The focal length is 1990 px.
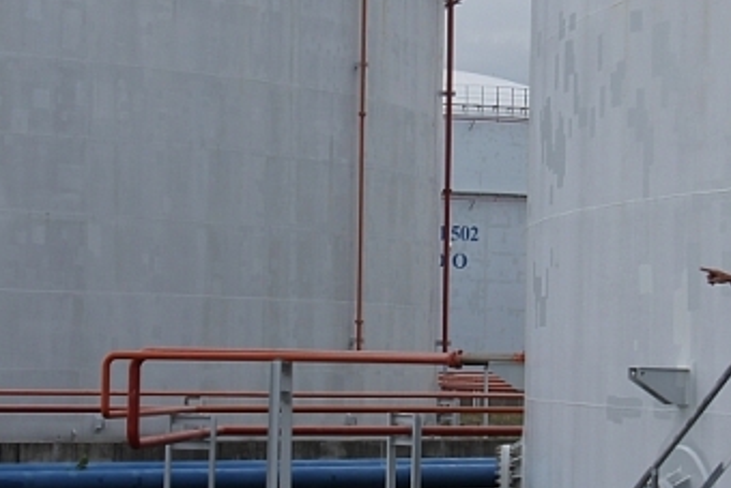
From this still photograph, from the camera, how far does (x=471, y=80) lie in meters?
51.2

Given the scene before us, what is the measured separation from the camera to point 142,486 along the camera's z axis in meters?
23.6

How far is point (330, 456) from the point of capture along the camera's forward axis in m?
27.0

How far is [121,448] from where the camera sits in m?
25.4

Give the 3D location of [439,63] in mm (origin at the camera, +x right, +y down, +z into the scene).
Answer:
(1113, -2710, 29835)

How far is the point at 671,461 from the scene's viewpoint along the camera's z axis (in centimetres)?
1270

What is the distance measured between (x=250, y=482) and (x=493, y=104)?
25321 mm

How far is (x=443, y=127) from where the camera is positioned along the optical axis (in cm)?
3156

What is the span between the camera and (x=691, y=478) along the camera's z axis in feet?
40.4

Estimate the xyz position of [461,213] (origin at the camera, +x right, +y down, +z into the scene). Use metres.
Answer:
(2.16, -0.68, 44.92)

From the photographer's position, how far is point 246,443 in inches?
1027

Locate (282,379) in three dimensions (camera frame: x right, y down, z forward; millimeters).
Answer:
(-768, 1262, 18686)

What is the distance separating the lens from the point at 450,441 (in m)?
28.0
